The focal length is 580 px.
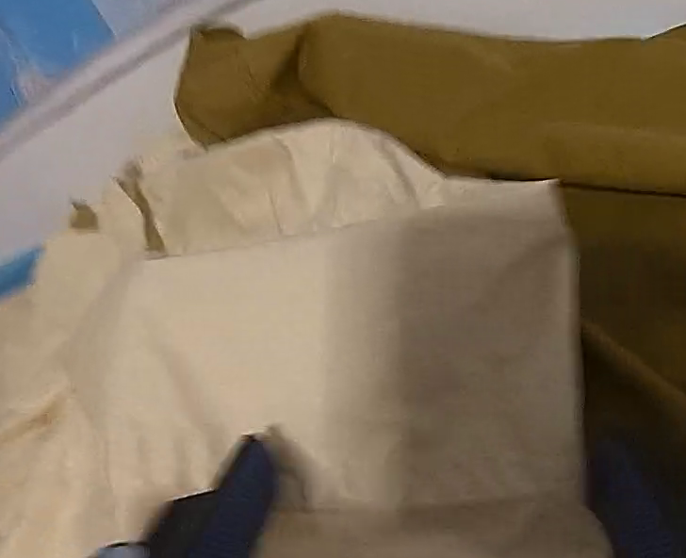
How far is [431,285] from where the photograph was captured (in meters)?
0.116

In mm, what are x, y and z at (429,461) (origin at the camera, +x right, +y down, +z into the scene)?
(16, 36, 109)

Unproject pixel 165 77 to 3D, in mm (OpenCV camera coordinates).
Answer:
(-124, -136, 367)

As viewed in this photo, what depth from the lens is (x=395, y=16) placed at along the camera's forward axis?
302 millimetres

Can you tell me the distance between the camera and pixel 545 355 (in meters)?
0.111

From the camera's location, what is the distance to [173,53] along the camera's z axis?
13.88 inches

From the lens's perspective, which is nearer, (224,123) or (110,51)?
(224,123)

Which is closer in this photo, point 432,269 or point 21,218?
point 432,269

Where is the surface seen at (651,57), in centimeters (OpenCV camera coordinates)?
(9.6, -7.4, 15.7)

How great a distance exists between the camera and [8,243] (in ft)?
1.735

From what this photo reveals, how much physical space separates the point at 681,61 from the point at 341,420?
0.486 feet

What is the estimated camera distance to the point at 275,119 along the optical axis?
258 mm

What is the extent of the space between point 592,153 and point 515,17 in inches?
6.90

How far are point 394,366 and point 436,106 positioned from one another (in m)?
0.118

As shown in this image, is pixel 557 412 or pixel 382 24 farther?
pixel 382 24

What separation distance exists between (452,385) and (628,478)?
39mm

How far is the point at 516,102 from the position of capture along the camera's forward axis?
177mm

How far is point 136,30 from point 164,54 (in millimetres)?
26

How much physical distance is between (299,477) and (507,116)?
0.128 metres

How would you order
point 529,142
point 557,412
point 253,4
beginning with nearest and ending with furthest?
1. point 557,412
2. point 529,142
3. point 253,4

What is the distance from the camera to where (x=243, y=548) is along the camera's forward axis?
0.091 metres

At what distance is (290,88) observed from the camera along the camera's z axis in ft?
0.846

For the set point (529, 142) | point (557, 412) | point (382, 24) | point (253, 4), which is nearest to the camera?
point (557, 412)
